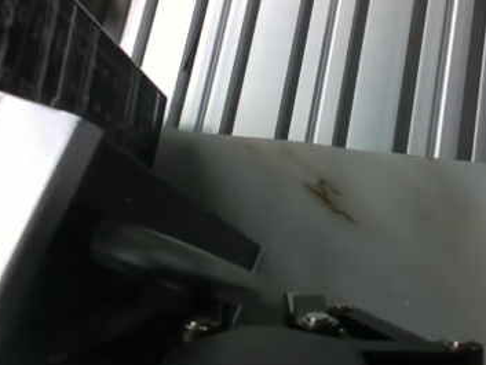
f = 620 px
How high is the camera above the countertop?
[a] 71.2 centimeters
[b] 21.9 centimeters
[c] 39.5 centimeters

c

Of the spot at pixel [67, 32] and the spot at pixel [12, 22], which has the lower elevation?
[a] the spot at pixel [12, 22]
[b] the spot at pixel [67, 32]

b

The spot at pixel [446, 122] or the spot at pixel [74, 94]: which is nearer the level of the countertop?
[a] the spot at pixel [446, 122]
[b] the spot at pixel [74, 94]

a

